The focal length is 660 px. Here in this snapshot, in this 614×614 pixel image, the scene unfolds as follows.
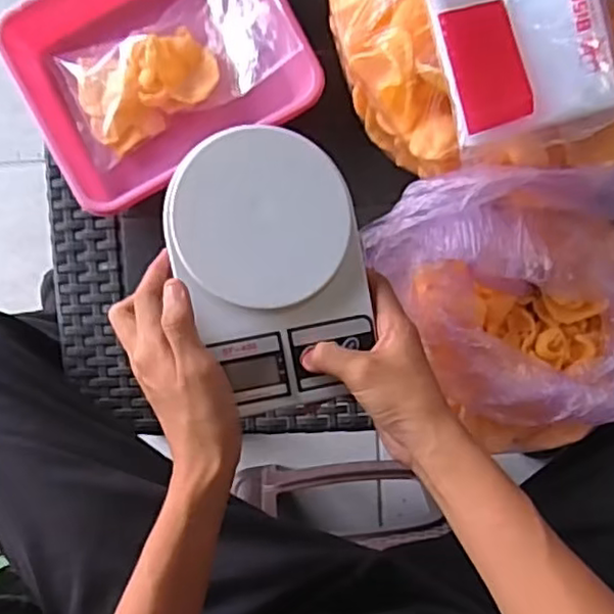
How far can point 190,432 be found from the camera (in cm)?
39.0

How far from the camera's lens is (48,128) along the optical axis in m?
0.57

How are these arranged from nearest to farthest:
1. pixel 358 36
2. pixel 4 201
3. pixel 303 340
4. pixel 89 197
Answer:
pixel 303 340 < pixel 358 36 < pixel 89 197 < pixel 4 201

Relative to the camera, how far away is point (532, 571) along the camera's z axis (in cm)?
36.3

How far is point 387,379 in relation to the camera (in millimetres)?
415

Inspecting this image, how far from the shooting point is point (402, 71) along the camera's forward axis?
0.48m

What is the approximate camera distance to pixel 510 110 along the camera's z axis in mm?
454

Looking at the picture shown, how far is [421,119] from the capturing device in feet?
1.63

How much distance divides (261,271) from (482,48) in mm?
201

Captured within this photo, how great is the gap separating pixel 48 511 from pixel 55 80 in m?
0.35

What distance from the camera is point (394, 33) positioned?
488 mm

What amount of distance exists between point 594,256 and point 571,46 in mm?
147

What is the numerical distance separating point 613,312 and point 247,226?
0.956 ft

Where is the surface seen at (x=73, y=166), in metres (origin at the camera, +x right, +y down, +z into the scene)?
(-0.189, -0.108, 0.568)

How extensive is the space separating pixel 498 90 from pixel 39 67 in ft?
1.21

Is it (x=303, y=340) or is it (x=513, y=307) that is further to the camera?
(x=513, y=307)

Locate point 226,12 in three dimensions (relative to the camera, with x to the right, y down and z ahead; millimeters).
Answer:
(-63, -228, 580)

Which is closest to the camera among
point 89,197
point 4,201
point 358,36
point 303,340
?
point 303,340

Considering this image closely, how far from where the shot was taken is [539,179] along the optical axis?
460 millimetres

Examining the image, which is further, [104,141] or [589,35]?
[104,141]

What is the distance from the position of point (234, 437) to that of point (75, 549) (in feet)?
0.50

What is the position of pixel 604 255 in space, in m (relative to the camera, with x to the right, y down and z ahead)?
(0.228, -0.035, 0.513)
